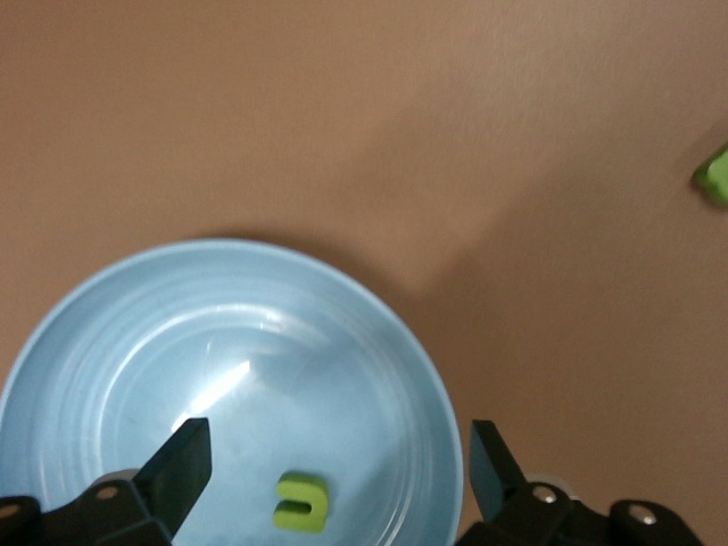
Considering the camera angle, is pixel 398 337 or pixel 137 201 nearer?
pixel 398 337

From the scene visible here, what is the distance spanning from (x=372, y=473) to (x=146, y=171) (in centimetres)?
17.5

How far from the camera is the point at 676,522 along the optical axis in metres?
0.094

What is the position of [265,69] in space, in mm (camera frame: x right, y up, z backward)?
(-46, 95, -200)

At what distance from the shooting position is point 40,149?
0.205m

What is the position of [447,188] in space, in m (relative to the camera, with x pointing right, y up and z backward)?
(0.036, 0.041, -0.201)

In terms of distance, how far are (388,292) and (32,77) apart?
0.192m

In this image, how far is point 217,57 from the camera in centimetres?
20.0

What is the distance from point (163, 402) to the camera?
0.205 meters

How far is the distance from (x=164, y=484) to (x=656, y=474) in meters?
0.214

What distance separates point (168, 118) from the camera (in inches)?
7.96

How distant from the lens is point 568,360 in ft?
0.668

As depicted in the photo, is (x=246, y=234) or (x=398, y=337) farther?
(x=246, y=234)

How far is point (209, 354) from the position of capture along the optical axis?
20.3 cm

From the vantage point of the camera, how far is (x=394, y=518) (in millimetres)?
201

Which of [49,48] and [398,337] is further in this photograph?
[49,48]

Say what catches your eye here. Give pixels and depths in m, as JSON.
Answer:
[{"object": "lime green letter", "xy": [302, 504], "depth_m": 0.204}]

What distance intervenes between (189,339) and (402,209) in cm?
11.4
